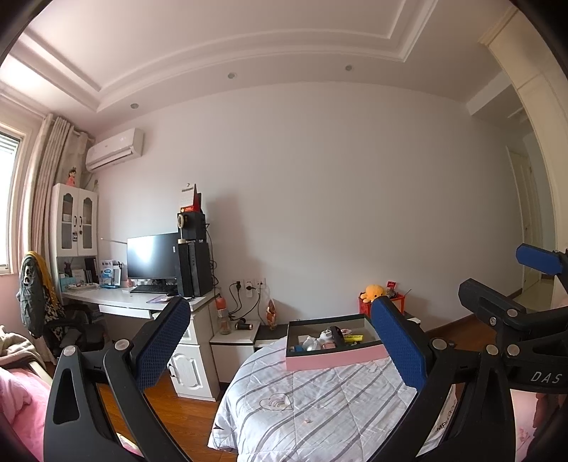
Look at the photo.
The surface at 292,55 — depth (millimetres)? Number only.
1386
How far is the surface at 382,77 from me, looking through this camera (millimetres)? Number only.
1596
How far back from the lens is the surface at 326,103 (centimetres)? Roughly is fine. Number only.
174
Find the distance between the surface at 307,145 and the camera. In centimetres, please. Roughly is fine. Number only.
172
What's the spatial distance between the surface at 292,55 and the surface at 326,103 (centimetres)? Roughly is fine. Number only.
56
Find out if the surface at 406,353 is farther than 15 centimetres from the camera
no
